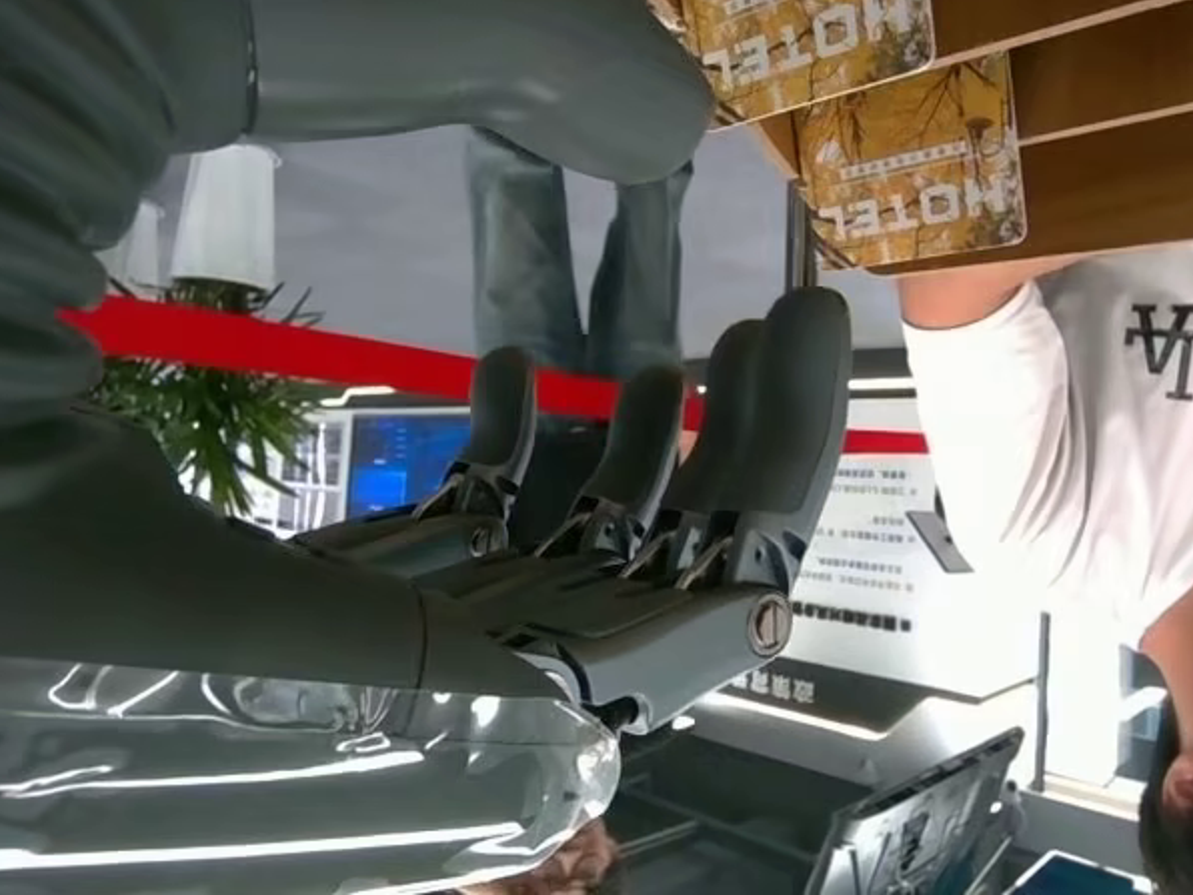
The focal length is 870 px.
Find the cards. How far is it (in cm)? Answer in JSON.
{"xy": [913, 159], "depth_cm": 19.5}
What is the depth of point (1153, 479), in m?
0.701
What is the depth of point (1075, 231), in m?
0.200
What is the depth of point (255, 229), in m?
2.447
